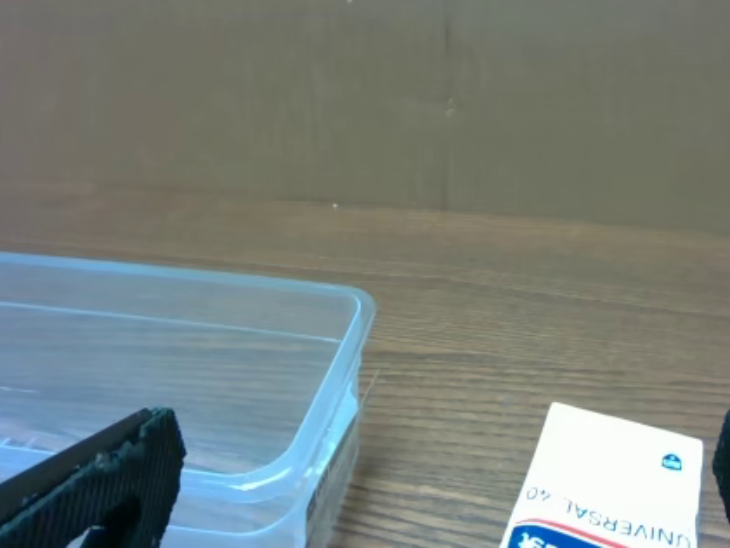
Operator: How far does the camera sit from the white box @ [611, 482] (metres)? A rough figure will do.
Robot: 0.26 m
Operator: The white box is the target. How far do I shift sideways and vertically to align (metres)? A rough figure will do.
Robot: right: 0.08 m; down: 0.15 m
